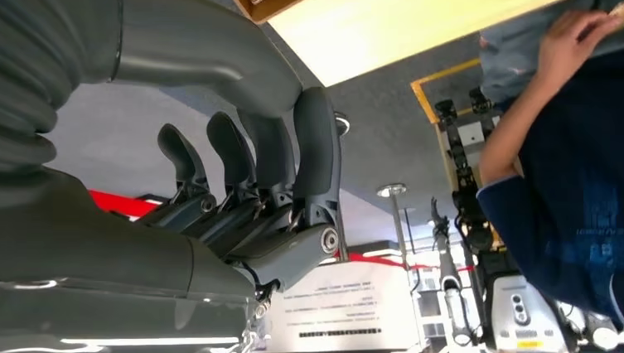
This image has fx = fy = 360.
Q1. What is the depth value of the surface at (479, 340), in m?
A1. About 1.615 m.

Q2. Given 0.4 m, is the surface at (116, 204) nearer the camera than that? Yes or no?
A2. No.

